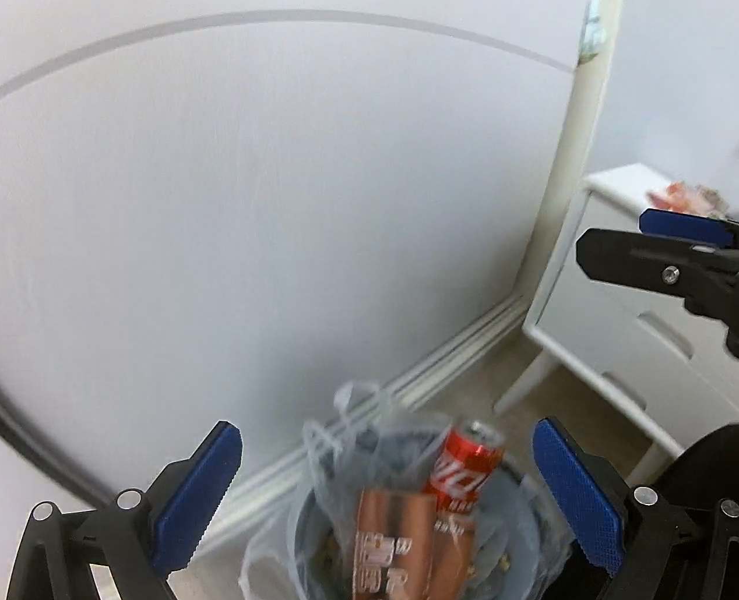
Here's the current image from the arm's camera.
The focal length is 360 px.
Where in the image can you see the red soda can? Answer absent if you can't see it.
[461, 470]
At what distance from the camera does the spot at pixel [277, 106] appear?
24.9 centimetres
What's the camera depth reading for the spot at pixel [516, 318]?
81.8 centimetres
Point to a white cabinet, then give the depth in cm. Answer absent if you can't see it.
[622, 316], 40.0 centimetres
